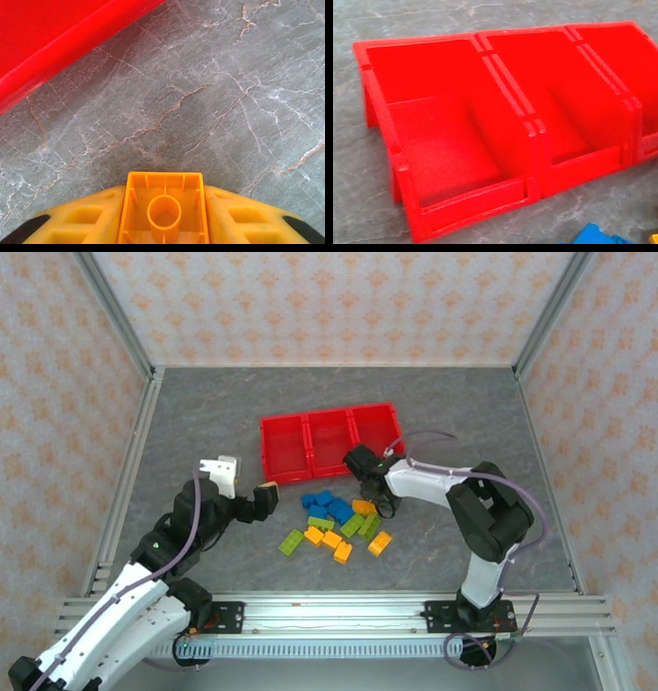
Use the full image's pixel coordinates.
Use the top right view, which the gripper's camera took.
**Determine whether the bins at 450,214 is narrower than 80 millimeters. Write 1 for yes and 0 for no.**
0

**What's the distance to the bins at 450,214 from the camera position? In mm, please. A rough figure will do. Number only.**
272

